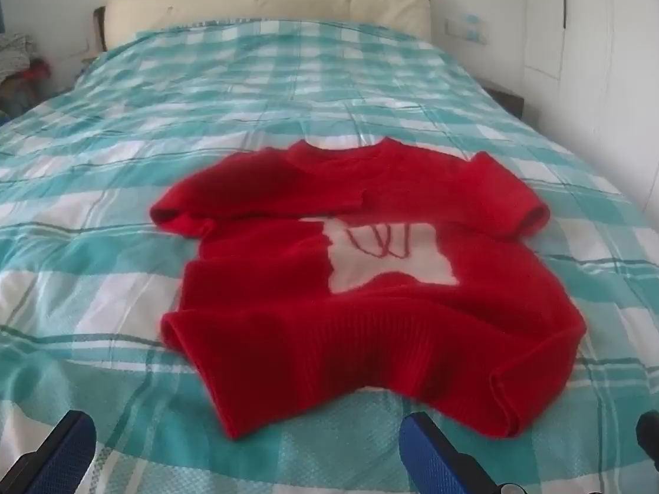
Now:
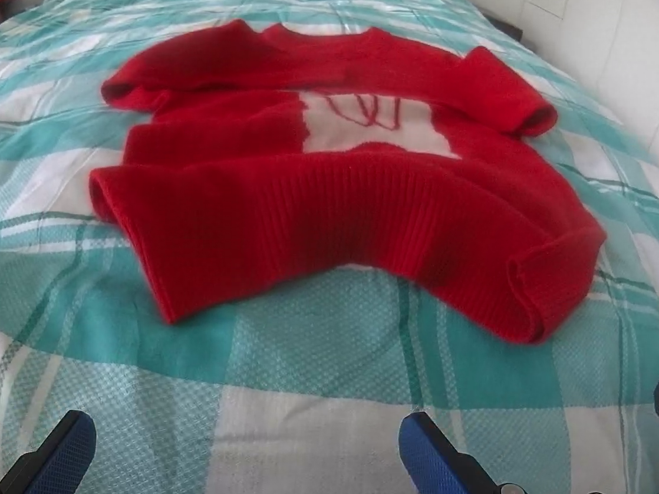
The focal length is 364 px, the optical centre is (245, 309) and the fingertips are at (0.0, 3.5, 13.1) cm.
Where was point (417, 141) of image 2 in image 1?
[424, 266]
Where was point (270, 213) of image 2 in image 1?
[306, 354]
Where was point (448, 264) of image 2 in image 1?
[442, 383]
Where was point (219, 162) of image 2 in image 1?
[264, 308]
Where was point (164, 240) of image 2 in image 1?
[226, 377]
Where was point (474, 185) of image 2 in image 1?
[465, 315]
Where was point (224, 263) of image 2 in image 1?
[272, 394]
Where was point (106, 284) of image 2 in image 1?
[178, 404]
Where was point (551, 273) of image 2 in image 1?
[528, 378]
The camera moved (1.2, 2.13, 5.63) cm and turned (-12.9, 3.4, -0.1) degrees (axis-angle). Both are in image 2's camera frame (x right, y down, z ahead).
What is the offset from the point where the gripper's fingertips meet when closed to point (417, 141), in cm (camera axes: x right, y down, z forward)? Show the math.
Same point in image 1: (424, 266)
Lens distortion: too large to triangulate
Depth by eye ≈ 22.1 cm
Right of the camera ≈ 12.4 cm
Down from the camera ≈ -12.1 cm
Offset = (right, down, depth) - fingertips = (12.4, -12.1, 22.1) - (0.0, 3.5, 13.1) = (12.4, -15.6, 9.0) cm
Would closing now pinch that exact spot? no
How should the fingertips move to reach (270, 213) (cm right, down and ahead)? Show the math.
Same point in image 1: (306, 354)
Lens distortion: small
Without the rotation = (306, 354) rotated by (12.9, -3.4, 0.1) degrees = (284, 272)
Disparity in y = 272 - 213 = 59 px
Pixels from centre = 272 - 309 = -37 px
Depth = (focal length × move down - pixels from centre × move ahead) / disparity = (364 × 2.13 - (-37) × 5.63) / 59 = (775.32 - (-208.31)) / 59 = 983.63 / 59 = 16.7 cm
Right of the camera = (x - centre x) × depth / focal length = (270 - 245) × 16.7 / 364 = 1.1 cm
Down from the camera = (y - centre y) × depth / focal length = (213 - 309) × 16.7 / 364 = -4.4 cm
Offset = (right, down, depth) - fingertips = (1.1, -4.4, 16.7) - (0.0, 3.5, 13.1) = (1.1, -7.9, 3.6) cm
Would closing now pinch that exact spot? no
